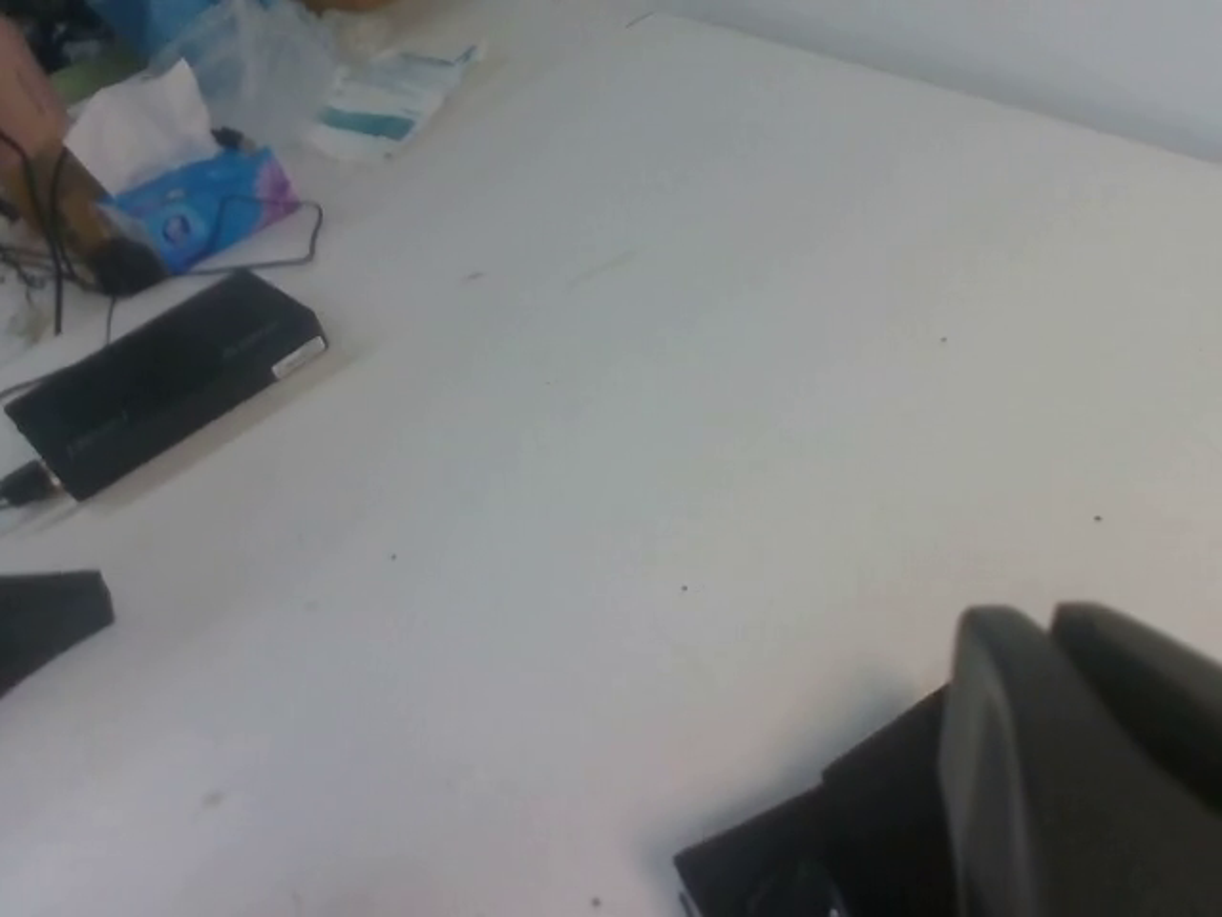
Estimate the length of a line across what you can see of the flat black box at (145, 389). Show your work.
Actual size ≈ 18.7 cm
Edge pixels: (39, 455), (292, 298)
Size in the image = sqrt((292 - 39)^2 + (455 - 298)^2) = 298 px
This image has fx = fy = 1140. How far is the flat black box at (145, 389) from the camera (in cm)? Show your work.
Depth = focal length * actual size / size in the image = 1140 * 18.7 / 298 = 71.5 cm
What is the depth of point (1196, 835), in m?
0.078
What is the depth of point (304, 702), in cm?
56.2
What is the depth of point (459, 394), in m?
0.719
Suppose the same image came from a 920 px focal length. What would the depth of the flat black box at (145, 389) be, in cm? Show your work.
Depth = focal length * actual size / size in the image = 920 * 18.7 / 298 = 57.7 cm
